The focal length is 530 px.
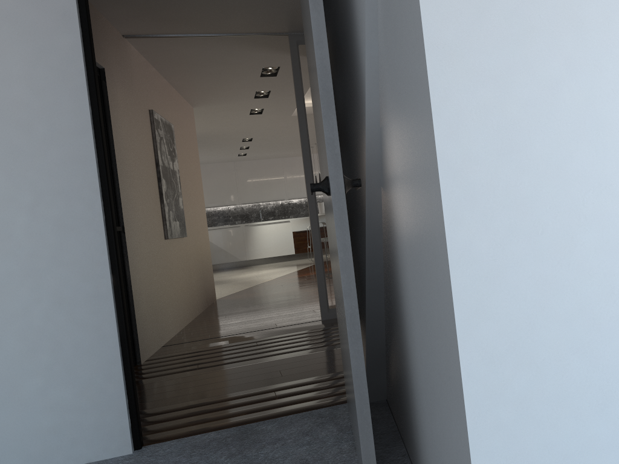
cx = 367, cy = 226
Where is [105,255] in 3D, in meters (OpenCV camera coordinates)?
(-1.07, 0.12, 2.16)

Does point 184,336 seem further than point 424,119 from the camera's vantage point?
Yes

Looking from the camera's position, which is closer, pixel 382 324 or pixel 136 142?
pixel 382 324

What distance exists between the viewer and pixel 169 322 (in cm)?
459

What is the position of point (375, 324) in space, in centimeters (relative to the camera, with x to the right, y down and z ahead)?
(3, 40, 216)

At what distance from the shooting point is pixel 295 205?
1337cm

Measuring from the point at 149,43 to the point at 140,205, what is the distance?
1.40m

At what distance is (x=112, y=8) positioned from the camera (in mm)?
3714

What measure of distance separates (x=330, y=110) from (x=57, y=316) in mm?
1446

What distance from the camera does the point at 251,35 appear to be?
14.8 ft

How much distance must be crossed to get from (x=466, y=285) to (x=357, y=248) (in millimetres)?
1179

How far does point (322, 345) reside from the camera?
371 centimetres

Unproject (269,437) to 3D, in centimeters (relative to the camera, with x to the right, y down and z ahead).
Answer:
(-40, 87, 218)

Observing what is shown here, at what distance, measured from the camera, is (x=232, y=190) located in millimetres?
12629

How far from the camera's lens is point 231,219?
12930mm

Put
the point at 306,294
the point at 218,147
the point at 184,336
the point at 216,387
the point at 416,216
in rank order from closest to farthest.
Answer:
1. the point at 416,216
2. the point at 216,387
3. the point at 184,336
4. the point at 306,294
5. the point at 218,147

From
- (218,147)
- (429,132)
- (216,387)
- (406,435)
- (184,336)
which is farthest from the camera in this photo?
(218,147)

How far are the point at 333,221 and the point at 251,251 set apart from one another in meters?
11.1

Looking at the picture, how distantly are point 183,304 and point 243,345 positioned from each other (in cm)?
144

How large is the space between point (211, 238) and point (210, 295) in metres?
5.88

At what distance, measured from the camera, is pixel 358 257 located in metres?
2.12

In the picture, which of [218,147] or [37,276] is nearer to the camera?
[37,276]

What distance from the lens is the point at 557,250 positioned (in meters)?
0.99
